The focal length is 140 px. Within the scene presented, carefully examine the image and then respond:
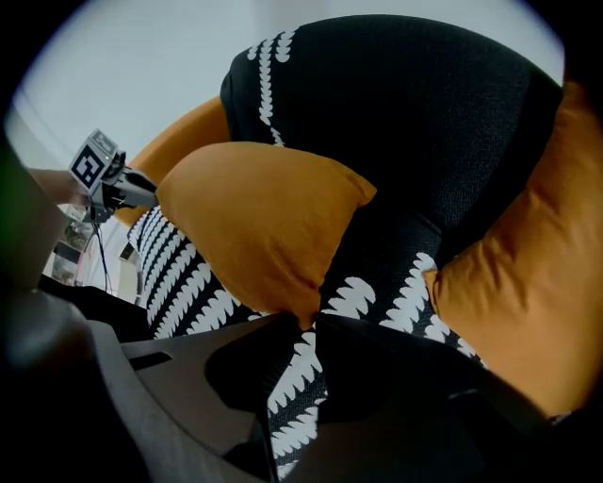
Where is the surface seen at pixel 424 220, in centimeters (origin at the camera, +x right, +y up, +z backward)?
(18.3, 3.5, -18.1)

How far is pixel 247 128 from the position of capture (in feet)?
1.09

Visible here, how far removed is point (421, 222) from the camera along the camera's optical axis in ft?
0.60

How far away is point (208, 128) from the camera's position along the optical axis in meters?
0.33

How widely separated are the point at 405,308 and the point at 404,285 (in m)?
0.03

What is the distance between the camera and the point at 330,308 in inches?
5.99

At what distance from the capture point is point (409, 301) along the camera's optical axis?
0.14 m

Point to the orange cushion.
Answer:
(255,222)

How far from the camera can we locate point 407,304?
14.3cm

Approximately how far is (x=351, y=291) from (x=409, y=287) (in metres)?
0.08

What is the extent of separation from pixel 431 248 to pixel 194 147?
64.3 cm

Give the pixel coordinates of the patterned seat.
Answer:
(184,274)

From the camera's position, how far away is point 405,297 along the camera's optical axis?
147mm

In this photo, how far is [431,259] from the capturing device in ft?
0.52

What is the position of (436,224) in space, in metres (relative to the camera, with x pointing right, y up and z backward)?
(0.203, 0.029, -0.173)
